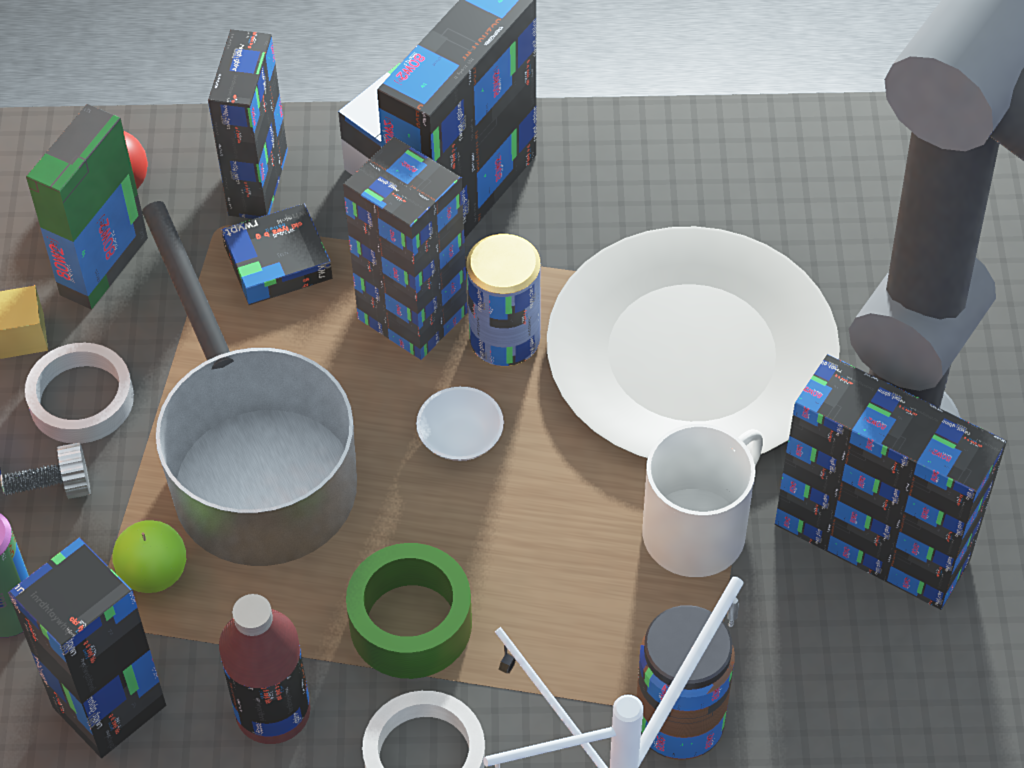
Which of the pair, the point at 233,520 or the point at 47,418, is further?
the point at 47,418

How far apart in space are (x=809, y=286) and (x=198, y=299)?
0.569 m

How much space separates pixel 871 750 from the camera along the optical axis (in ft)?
6.347

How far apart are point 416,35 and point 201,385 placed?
1.398 meters

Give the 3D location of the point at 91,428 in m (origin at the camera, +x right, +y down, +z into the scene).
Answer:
(-0.380, 0.040, 2.098)

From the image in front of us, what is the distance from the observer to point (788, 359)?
2148 mm

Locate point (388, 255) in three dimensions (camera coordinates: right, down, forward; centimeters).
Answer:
(-10.9, -11.4, 205.8)

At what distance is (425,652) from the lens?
194.1cm

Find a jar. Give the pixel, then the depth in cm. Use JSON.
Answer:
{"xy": [701, 692], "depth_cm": 182.9}

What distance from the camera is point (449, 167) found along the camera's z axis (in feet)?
6.973

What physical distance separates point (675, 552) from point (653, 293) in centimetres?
30.2

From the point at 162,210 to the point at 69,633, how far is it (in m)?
0.481

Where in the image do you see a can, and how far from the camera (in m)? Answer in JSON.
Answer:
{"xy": [504, 299], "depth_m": 2.064}

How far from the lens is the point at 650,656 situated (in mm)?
1827

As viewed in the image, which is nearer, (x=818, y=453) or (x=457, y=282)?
(x=818, y=453)

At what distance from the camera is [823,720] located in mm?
1951

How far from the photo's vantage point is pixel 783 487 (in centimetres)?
200.2

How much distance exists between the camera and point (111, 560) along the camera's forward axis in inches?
80.45

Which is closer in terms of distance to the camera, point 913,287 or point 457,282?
point 913,287
